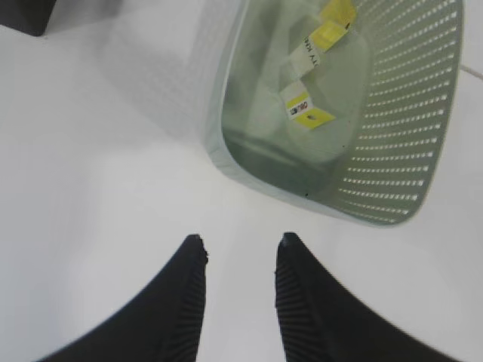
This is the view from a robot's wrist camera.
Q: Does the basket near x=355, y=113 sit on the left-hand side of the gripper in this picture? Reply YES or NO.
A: NO
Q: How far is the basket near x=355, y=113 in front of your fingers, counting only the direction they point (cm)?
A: ~21.1 cm
